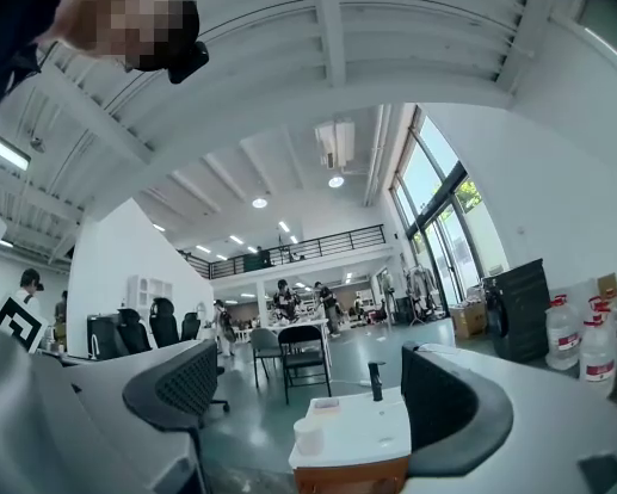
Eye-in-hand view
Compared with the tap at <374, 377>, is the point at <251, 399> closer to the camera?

No

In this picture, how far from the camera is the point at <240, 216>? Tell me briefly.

The point at <240, 216> is at a depth of 7054 mm.

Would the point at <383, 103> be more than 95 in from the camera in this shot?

No

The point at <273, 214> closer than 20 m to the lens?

Yes

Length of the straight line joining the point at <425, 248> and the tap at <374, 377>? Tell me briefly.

Going straight from the point at <425, 248> to the tap at <374, 377> covers 4923 mm.

